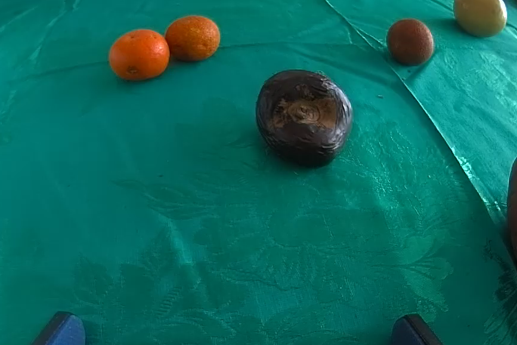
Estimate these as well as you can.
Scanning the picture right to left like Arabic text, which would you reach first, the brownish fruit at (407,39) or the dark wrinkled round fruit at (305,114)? the brownish fruit
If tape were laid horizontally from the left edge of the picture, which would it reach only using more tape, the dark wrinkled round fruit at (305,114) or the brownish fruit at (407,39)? the brownish fruit
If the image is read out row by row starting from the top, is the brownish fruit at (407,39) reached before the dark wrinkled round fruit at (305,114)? yes
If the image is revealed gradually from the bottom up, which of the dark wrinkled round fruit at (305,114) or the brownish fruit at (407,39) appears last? the brownish fruit
